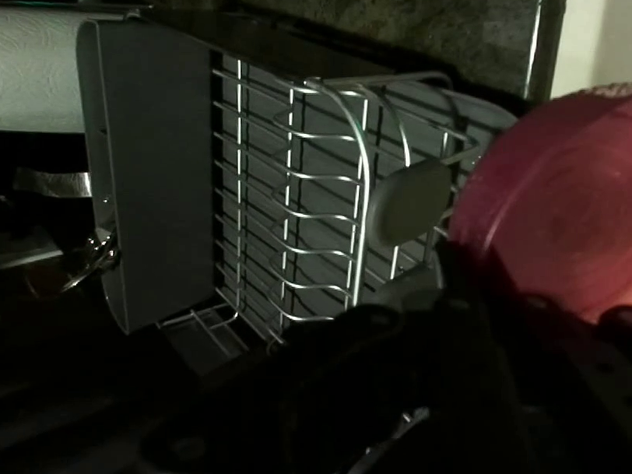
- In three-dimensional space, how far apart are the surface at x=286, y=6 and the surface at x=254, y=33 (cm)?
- around 11.3 centimeters
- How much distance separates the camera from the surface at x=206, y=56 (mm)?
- around 543 millimeters
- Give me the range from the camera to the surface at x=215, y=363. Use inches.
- around 22.4 inches
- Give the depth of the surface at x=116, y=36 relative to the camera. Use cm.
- around 48.1 centimeters
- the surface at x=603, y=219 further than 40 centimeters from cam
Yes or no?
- no
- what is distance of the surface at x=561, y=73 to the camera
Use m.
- around 0.339 meters
